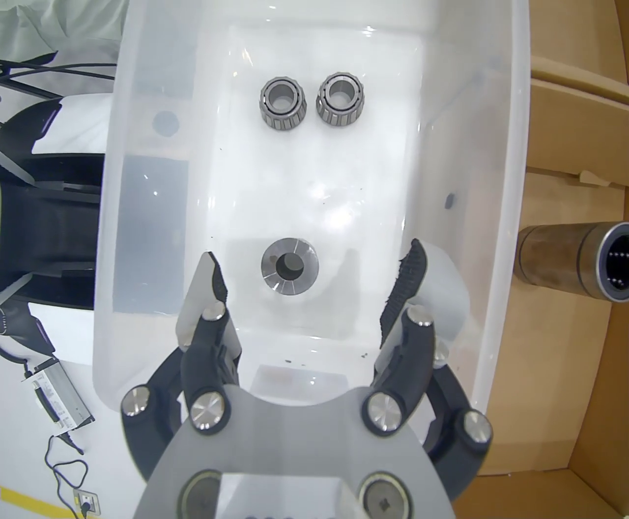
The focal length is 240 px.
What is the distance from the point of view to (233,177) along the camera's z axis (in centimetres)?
20.3

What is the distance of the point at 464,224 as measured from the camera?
130mm

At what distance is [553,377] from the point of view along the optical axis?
7.66 inches

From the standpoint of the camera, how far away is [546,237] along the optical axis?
0.533ft

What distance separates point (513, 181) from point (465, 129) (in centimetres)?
5.4

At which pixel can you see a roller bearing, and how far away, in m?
[283,104], 0.189 m

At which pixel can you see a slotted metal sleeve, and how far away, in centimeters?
[289, 266], 15.7 centimeters

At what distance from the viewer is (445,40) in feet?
0.529

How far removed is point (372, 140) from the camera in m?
0.194

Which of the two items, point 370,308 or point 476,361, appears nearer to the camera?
point 476,361

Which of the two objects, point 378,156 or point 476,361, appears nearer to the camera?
point 476,361

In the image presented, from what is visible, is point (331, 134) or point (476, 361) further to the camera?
point (331, 134)

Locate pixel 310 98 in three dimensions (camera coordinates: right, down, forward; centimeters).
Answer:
(0.5, -12.9, 19.5)

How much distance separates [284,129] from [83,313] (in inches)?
20.49

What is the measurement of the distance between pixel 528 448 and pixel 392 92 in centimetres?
35.8

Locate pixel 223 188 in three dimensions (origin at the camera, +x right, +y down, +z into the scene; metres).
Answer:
(-0.071, -0.054, 0.204)

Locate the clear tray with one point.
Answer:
[497,197]

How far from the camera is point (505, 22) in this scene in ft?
0.330

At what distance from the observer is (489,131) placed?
11.3cm

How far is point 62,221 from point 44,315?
190mm
